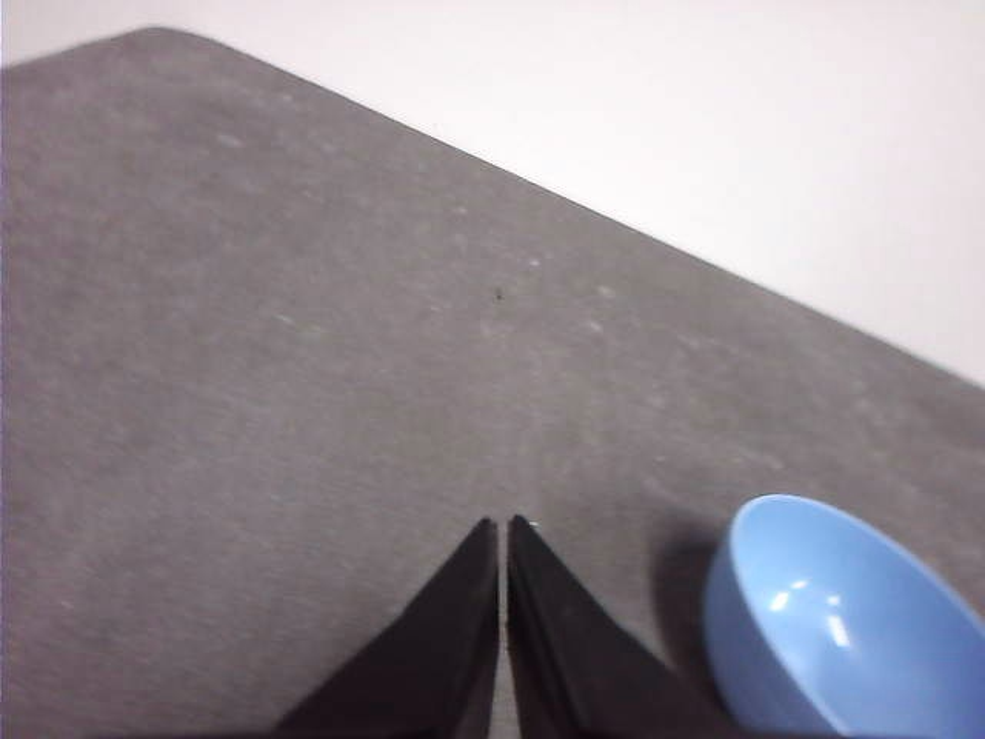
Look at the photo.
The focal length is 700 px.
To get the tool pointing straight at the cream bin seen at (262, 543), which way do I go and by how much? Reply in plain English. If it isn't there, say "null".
null

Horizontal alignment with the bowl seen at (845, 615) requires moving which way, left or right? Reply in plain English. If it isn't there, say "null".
Right, judging by the image.

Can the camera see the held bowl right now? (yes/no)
No

